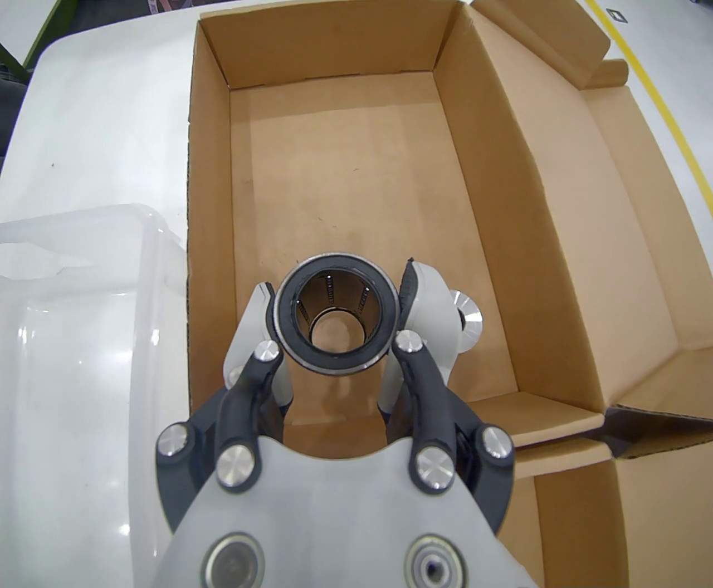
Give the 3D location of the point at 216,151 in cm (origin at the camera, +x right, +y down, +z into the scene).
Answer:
(-10.3, -10.2, 20.3)

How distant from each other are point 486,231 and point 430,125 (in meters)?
0.117

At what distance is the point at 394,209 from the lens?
225 millimetres

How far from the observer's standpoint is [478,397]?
19.1 centimetres

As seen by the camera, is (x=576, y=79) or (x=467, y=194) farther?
(x=576, y=79)

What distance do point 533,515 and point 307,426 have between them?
0.174 m

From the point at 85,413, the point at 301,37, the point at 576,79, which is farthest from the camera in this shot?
the point at 576,79

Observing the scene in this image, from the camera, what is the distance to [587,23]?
8.69 inches

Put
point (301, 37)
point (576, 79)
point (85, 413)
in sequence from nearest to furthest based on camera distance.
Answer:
point (85, 413) < point (301, 37) < point (576, 79)

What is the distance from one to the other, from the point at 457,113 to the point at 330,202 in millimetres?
140

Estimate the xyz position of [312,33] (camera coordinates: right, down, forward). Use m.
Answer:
(-0.031, -0.210, 0.214)

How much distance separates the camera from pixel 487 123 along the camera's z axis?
19.5 centimetres

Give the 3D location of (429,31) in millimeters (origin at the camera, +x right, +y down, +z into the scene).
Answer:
(71, -223, 222)

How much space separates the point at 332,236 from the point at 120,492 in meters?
0.247

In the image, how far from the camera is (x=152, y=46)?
0.273 meters

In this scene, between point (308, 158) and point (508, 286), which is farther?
point (308, 158)

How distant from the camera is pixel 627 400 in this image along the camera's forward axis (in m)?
0.132

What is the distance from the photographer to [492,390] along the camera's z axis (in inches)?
7.58

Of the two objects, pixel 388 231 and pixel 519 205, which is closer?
pixel 519 205

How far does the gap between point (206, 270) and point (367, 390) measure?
0.446 feet

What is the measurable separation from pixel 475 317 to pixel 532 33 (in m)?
0.282

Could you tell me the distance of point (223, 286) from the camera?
0.596 feet

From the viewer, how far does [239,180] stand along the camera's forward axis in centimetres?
22.9
